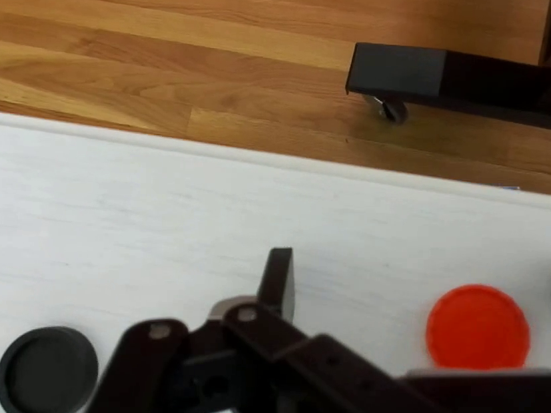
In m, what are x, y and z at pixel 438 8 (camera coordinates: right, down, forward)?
(0.289, -0.351, 0.836)

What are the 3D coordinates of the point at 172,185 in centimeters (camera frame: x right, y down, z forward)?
(-3.6, -0.8, 18.1)

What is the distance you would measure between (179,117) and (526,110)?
578mm

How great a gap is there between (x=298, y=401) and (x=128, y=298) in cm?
9.8

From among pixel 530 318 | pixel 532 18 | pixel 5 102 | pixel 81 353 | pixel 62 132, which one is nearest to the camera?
pixel 530 318

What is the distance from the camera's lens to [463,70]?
25.45 inches

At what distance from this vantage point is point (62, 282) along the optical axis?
7.18 inches

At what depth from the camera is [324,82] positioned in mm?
851

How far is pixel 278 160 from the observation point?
0.578 feet

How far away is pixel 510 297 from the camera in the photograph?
0.14m

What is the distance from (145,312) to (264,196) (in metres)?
0.06

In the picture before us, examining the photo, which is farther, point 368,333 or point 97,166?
point 97,166

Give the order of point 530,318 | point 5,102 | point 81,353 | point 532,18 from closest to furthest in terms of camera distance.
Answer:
point 530,318 < point 81,353 < point 532,18 < point 5,102

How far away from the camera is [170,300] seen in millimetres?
173

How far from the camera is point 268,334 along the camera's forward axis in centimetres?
10.8

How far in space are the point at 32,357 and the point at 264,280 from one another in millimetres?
92

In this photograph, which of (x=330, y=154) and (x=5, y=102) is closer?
(x=330, y=154)

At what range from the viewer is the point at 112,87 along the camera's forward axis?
3.097ft

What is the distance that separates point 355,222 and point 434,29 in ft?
2.55

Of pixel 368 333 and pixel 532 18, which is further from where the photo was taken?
pixel 532 18

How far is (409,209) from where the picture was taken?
16.2cm

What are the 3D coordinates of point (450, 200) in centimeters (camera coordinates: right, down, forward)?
(5.9, -0.2, 16.0)
